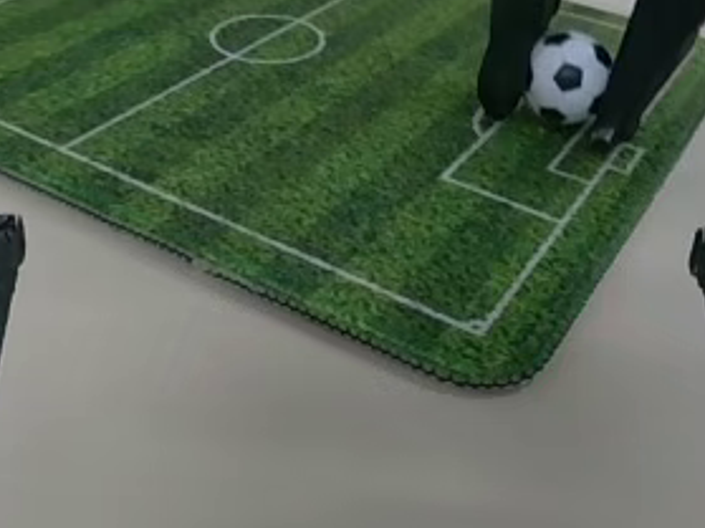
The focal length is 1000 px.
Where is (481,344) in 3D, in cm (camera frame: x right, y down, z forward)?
(2.3, 1.4, 18.3)

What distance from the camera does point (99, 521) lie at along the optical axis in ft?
0.466

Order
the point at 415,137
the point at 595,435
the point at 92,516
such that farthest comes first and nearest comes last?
the point at 415,137
the point at 595,435
the point at 92,516

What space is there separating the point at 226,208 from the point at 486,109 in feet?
0.273

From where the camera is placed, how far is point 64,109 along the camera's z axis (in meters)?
0.236

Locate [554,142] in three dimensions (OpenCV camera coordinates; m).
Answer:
(0.050, -0.031, 0.250)

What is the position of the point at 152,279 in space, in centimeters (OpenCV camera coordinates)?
(-3.9, 0.3, 18.9)

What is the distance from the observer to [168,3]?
297 mm

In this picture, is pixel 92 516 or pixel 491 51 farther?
pixel 491 51

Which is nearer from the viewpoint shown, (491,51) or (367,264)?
(367,264)

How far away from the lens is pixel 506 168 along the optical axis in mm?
237

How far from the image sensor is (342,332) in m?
0.182

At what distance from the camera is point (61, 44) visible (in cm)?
26.7

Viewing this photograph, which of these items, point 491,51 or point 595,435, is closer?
point 595,435

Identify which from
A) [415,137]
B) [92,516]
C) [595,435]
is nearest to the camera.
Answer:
[92,516]

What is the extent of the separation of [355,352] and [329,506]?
0.035m

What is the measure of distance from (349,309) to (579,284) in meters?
0.048

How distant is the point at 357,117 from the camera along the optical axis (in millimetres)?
249

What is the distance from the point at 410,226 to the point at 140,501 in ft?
0.292

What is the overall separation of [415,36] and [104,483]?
0.188 m

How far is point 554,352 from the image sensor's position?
0.186 meters

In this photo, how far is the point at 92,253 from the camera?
194 mm

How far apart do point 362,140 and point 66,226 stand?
7.6 centimetres
